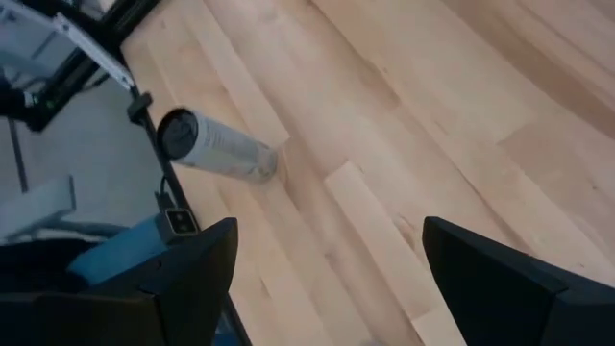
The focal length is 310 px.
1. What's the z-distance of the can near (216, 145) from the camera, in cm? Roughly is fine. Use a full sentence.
From the viewpoint of this photo, the can near (216, 145) is 32 cm away.
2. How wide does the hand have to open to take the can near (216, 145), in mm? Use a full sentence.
To fit around the can near (216, 145), the fingers should spread 51 mm.
